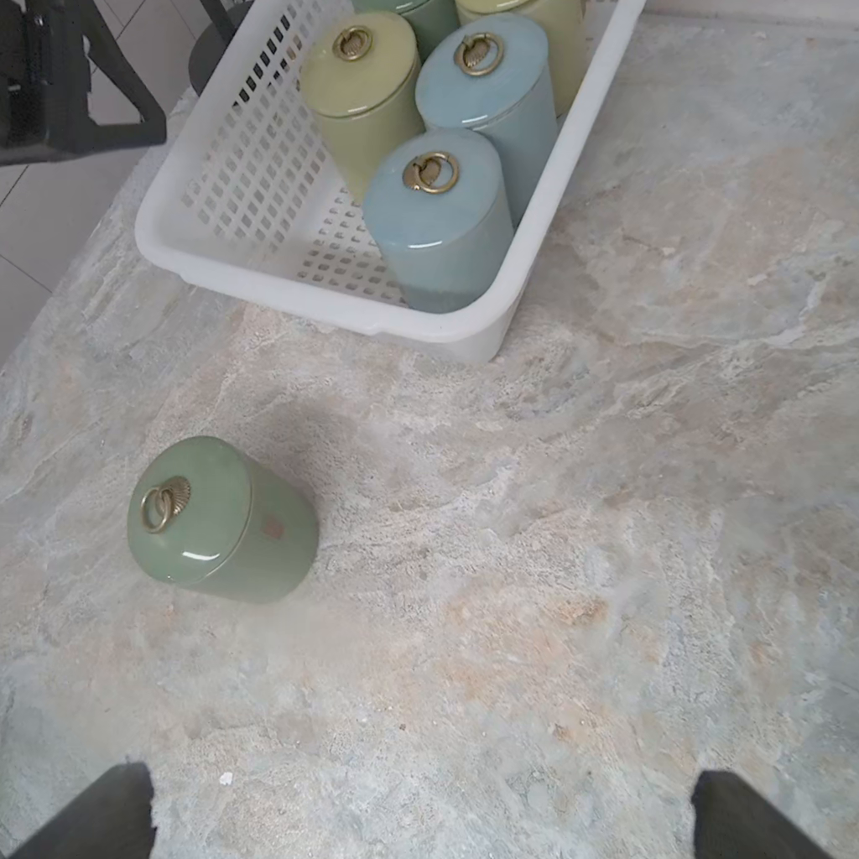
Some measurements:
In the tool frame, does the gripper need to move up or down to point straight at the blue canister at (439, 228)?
up
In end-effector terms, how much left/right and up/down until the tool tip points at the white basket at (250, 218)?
5.4 in to the left, then 2.0 in up
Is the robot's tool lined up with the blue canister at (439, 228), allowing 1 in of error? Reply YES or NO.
NO
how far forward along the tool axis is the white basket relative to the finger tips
16.2 in
